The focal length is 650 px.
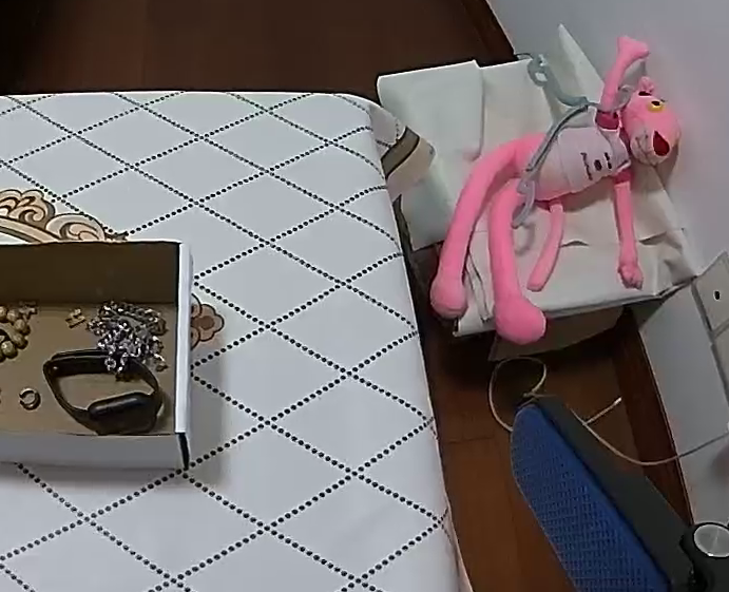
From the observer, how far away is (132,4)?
123.9 cm

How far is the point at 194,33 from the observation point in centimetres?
122.3

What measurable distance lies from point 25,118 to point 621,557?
1.791 ft

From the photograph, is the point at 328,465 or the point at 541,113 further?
the point at 541,113

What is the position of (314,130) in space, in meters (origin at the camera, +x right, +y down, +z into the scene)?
(-0.040, -0.138, 0.533)

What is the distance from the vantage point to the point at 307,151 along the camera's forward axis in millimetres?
519

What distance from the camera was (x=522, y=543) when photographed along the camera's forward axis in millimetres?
840

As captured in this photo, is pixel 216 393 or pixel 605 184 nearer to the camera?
pixel 216 393

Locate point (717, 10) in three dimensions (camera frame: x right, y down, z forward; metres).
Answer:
(0.458, -0.328, 0.667)

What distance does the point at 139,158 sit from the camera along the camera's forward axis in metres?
0.48

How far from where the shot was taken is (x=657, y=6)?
77.6 centimetres

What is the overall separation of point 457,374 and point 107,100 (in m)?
0.63

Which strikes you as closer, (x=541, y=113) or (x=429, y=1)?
(x=541, y=113)

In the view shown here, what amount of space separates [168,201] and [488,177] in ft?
1.65

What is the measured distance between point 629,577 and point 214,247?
411 millimetres

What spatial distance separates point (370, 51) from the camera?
128.8cm

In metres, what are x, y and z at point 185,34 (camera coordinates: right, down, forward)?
(-0.358, -0.535, 1.218)

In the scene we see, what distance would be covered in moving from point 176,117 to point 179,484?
304mm

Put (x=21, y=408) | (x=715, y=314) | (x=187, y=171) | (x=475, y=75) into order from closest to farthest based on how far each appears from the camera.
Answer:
(x=21, y=408) → (x=187, y=171) → (x=715, y=314) → (x=475, y=75)

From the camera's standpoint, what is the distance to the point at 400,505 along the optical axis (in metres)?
0.39

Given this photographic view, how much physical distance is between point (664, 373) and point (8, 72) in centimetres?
127.9

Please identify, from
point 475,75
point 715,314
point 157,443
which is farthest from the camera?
point 475,75

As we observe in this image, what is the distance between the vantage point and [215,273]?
0.45m
